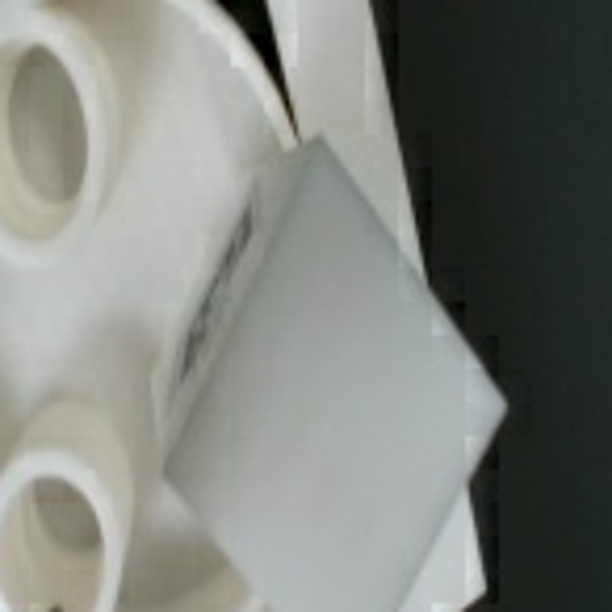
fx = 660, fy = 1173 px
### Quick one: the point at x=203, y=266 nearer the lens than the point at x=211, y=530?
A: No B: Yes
A

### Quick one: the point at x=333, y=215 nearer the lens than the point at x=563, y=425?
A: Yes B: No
A

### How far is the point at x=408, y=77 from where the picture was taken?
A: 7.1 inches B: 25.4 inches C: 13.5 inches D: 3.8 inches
A

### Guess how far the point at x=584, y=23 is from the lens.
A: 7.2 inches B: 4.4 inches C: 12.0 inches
A

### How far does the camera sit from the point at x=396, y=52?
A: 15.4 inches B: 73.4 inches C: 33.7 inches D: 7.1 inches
D

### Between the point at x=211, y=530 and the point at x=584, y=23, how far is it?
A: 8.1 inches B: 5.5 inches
B

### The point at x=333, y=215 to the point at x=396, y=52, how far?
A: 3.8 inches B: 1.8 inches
A

